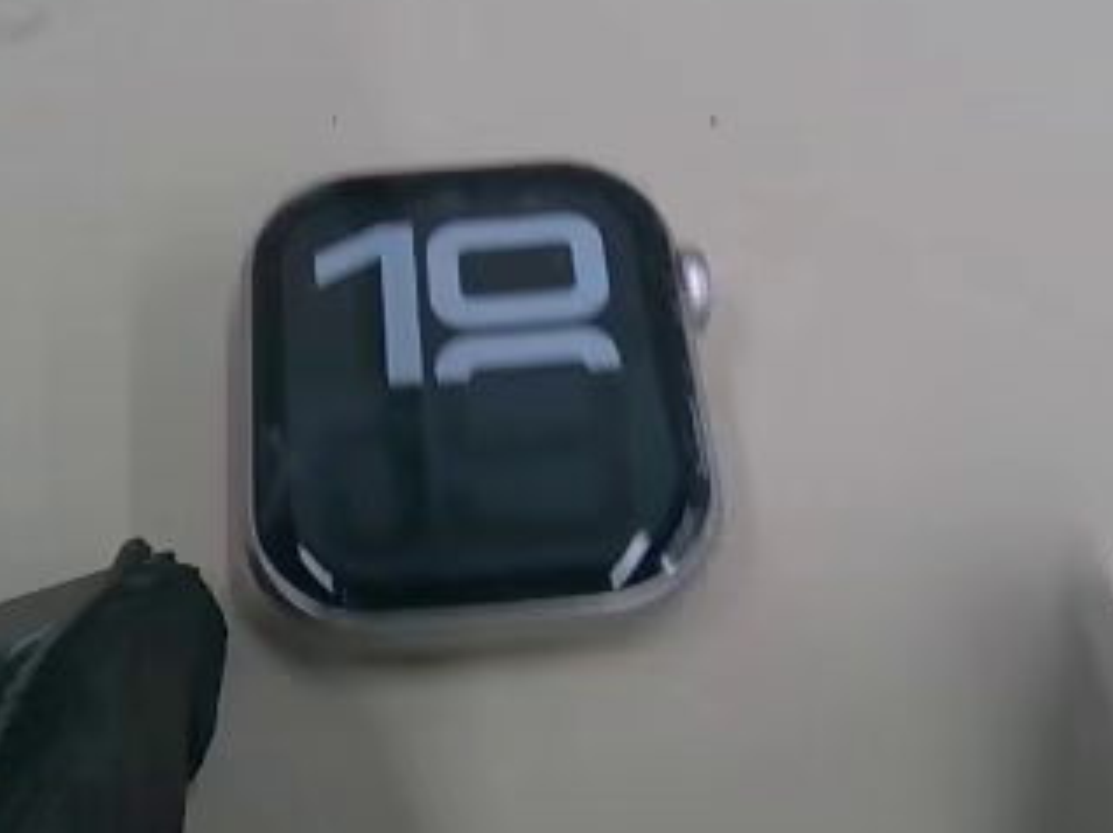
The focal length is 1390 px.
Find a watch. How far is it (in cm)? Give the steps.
Location: (470, 432)
Endpoints: (245, 414), (700, 397)
Apparent span = √((700 - 245)² + (414 - 397)²) = 455 px
True span ≈ 3.4 cm
Distance = focal length × true span / apparent span = 1390 × 3.4 / 455 = 10.4 cm
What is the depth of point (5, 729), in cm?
6.6
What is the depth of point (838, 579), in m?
0.105
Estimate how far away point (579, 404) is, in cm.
10.2
